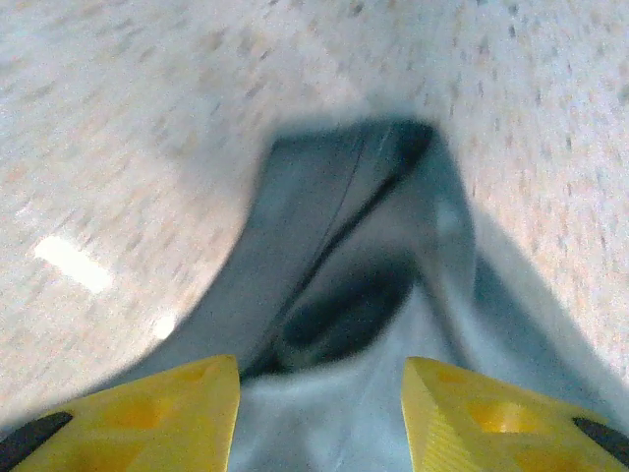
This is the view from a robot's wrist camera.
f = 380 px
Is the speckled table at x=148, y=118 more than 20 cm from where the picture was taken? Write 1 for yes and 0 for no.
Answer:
0
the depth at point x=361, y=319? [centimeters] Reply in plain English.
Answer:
Close to 14.2 cm.
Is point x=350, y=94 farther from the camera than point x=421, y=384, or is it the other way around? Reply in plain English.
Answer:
Farther: point x=350, y=94
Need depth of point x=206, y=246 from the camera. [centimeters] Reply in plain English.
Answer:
I'd say 12.4 cm.
